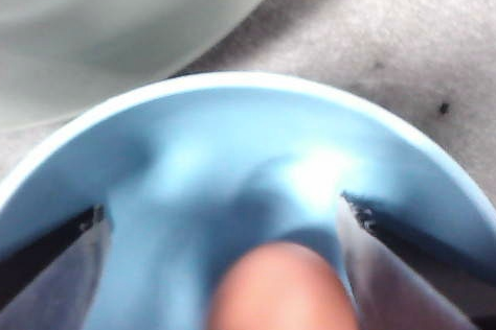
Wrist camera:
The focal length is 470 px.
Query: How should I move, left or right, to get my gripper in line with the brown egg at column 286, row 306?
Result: Right.
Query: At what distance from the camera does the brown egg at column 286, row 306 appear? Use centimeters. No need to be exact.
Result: 11 centimeters.
